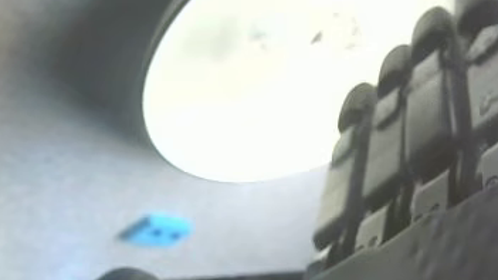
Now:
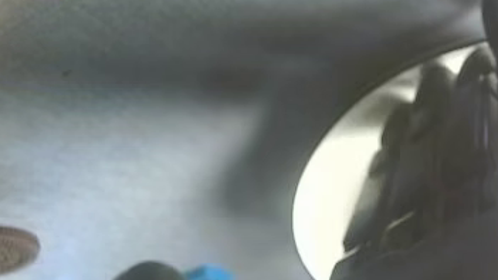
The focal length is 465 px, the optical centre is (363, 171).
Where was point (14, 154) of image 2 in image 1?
out of view
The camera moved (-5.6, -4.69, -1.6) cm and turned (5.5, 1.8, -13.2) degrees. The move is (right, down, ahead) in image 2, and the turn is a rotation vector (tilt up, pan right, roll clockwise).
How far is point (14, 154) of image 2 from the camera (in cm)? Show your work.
Match in image 1: out of view, so can't triangulate
Depth: about 16.1 cm
